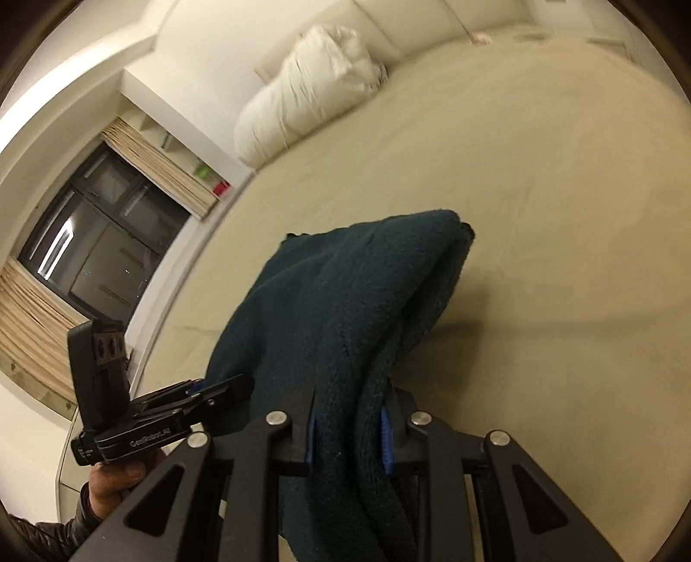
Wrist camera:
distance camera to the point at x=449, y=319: 0.195 m.
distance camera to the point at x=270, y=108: 0.979 m.
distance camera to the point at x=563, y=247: 0.155 m.
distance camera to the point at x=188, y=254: 2.106 m.
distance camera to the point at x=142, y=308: 1.991 m.
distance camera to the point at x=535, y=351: 0.138 m.
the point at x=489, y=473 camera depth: 0.054 m.
